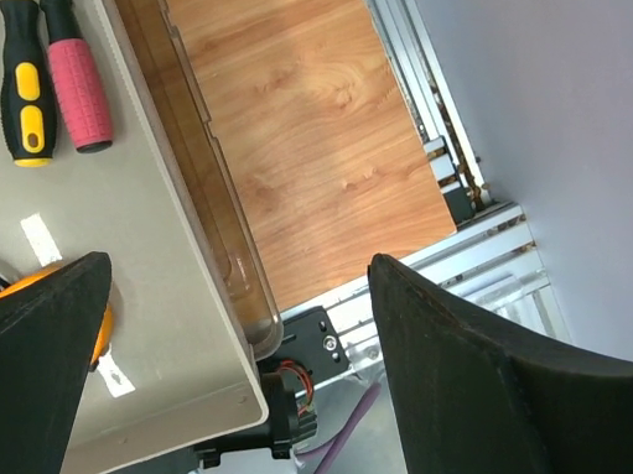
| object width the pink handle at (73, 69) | 2 centimeters |
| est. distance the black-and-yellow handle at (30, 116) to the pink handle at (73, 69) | 3 centimeters |
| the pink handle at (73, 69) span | 6 centimeters |
